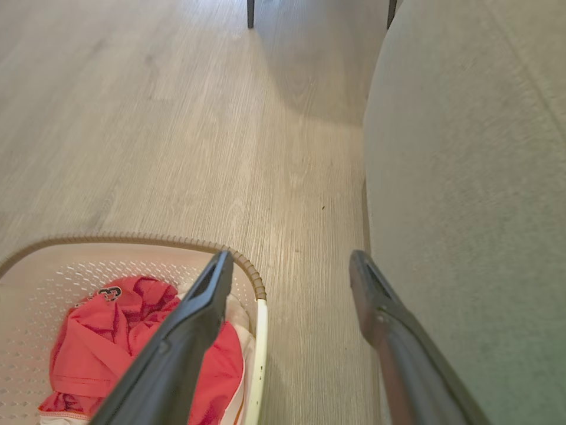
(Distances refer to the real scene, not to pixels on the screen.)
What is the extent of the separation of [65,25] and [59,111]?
0.43m

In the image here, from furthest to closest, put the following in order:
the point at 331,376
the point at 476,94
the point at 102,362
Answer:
the point at 331,376 > the point at 102,362 > the point at 476,94

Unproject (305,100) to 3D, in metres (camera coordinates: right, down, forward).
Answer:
(0.050, -0.254, 0.655)

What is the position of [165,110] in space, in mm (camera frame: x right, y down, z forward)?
(-263, -230, 654)

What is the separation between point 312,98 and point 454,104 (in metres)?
0.49

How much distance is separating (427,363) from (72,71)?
3.240 ft

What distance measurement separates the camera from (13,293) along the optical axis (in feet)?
1.04

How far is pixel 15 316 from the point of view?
324 millimetres

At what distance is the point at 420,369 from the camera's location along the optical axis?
0.06 m

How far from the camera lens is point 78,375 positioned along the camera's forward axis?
1.025 feet

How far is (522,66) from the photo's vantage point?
0.536 ft

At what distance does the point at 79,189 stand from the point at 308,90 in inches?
20.49

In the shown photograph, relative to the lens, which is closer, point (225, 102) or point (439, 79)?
point (439, 79)

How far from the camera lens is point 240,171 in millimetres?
553

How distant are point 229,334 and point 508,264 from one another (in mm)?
285

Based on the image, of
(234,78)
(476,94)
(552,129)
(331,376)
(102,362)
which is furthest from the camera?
(234,78)

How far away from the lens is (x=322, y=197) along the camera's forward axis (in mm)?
516

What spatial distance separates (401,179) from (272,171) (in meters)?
0.31

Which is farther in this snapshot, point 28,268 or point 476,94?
point 28,268

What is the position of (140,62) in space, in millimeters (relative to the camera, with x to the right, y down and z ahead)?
(-375, -393, 758)

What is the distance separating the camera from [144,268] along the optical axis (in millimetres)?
361

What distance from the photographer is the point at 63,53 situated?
796 mm

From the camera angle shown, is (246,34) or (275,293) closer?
(275,293)
